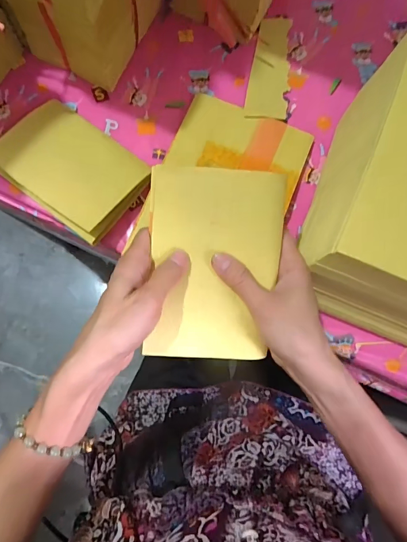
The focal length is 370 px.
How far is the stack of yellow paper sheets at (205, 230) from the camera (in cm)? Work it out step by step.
Endpoints: (210, 167), (210, 358)
Actual size ≈ 16.7 cm
Size in the image = 358 - 167 = 191 px
Distance = focal length · actual size / size in the image = 370 · 16.7 / 191 = 32.4 cm
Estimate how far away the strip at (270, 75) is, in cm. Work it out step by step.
Endpoints: (273, 17), (265, 117)
Actual size ≈ 13.4 cm
Size in the image = √((273 - 265)² + (117 - 17)²) = 100 px
Distance = focal length · actual size / size in the image = 370 · 13.4 / 100 = 49.6 cm
